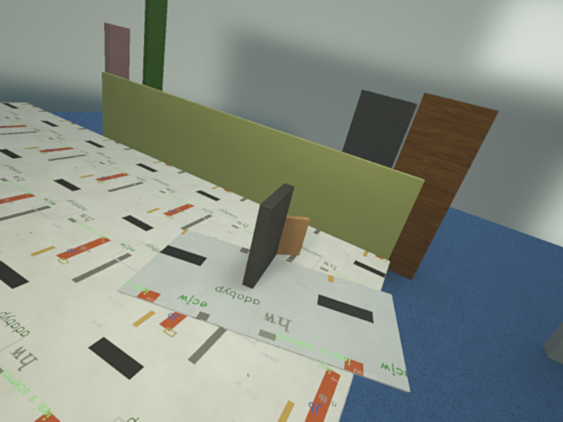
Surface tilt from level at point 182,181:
0°
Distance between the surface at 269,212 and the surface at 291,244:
20 centimetres
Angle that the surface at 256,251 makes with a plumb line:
0°
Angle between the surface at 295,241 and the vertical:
0°
